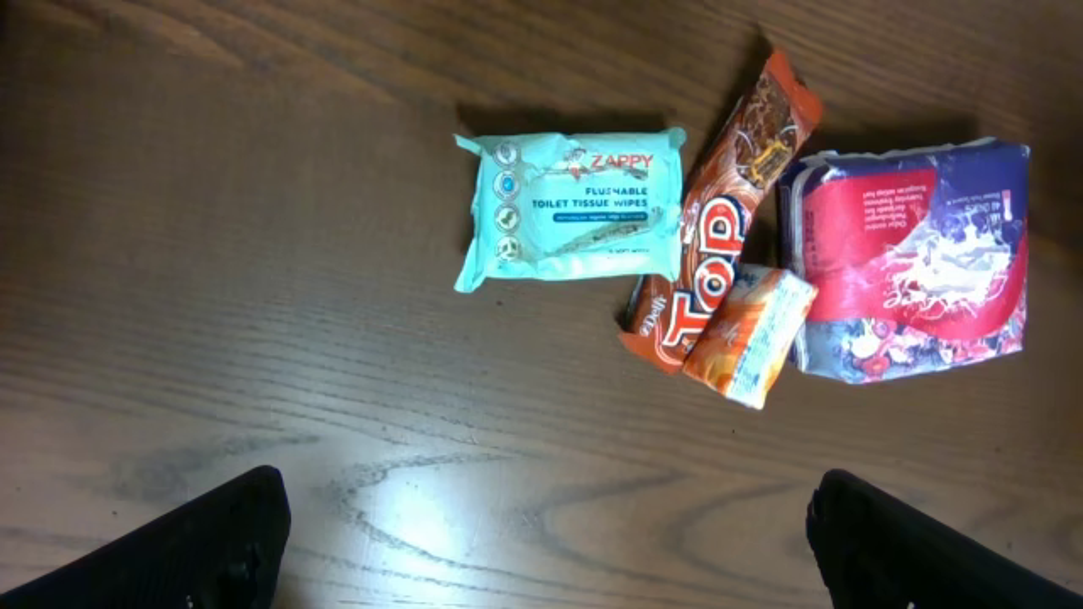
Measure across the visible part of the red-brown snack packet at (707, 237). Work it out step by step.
Physical span ≈ 17.5 cm
Edges: (643, 358), (795, 75)
Span in the image = √((795 - 643)² + (358 - 75)²) = 321 px
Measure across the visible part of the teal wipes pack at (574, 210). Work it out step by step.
Physical span ≈ 10.8 cm
Edges: (472, 213), (678, 207)
Span in the image = √((678 - 472)² + (213 - 207)²) = 206 px
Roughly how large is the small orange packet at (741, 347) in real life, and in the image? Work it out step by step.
Physical span ≈ 7.2 cm
Edges: (719, 392), (781, 269)
Span in the image = √((781 - 719)² + (392 - 269)²) = 138 px
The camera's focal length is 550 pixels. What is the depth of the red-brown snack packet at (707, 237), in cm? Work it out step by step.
Depth = focal length · physical span / span in the image = 550 · 17.5 / 321 = 30.0 cm
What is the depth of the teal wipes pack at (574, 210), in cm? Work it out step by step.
Depth = focal length · physical span / span in the image = 550 · 10.8 / 206 = 28.8 cm
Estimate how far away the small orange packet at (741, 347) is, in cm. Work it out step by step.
Depth = focal length · physical span / span in the image = 550 · 7.2 / 138 = 28.7 cm
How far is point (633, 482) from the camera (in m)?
0.343
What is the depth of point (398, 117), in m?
0.279
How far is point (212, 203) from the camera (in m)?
0.268
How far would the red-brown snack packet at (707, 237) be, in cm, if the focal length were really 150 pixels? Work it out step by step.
Depth = focal length · physical span / span in the image = 150 · 17.5 / 321 = 8.2 cm
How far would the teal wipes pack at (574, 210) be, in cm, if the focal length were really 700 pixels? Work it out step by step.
Depth = focal length · physical span / span in the image = 700 · 10.8 / 206 = 36.7 cm
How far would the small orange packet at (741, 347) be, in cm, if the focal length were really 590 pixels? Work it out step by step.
Depth = focal length · physical span / span in the image = 590 · 7.2 / 138 = 30.8 cm
